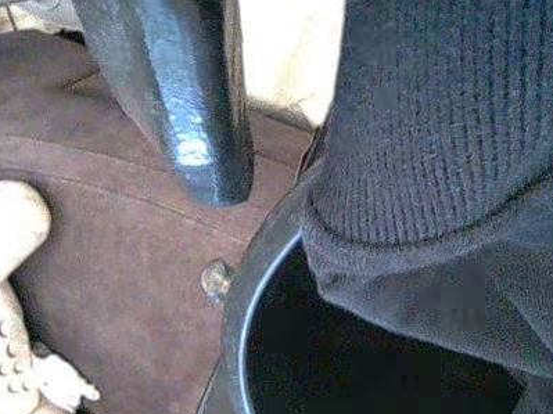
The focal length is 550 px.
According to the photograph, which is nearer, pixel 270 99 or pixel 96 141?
pixel 96 141

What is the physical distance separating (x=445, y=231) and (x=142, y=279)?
56.7 cm

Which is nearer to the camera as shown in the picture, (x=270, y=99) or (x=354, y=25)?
(x=354, y=25)

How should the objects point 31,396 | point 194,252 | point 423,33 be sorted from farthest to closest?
point 31,396 > point 194,252 > point 423,33

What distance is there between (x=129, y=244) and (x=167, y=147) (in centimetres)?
53.9

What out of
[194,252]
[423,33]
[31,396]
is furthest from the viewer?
[31,396]

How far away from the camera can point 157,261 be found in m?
0.595

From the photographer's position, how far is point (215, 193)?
9.4 centimetres

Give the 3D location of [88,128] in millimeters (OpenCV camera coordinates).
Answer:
(-211, -88, 644)

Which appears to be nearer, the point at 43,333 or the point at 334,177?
the point at 334,177

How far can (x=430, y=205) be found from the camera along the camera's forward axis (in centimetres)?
7.1

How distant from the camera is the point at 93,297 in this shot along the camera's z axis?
25.22 inches

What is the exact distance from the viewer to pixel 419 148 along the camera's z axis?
0.067 m

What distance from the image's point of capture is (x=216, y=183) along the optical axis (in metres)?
0.090

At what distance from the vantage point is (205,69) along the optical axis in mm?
67

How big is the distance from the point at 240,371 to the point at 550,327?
5.34 inches

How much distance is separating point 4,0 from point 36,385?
0.526m

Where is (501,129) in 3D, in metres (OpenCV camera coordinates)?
(0.025, -0.009, 0.061)

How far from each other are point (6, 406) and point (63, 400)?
74mm

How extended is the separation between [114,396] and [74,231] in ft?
0.809

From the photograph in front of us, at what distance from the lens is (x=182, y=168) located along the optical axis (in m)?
0.084

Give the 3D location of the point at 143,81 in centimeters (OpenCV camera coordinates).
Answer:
(-1.6, -1.5, 6.9)

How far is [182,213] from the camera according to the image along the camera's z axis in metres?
0.587
